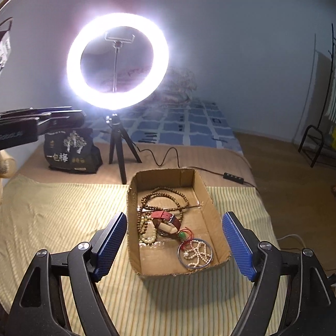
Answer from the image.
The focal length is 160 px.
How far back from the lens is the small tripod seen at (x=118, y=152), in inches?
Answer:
17.6 in.
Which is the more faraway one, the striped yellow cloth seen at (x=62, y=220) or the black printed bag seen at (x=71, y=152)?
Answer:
The black printed bag.
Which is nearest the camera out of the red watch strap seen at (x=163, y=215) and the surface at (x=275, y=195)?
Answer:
The red watch strap seen at (x=163, y=215).
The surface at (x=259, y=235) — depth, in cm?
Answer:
31.0 cm.
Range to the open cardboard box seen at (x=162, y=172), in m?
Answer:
0.414 m.
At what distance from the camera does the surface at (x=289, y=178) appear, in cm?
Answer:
102.1 cm.
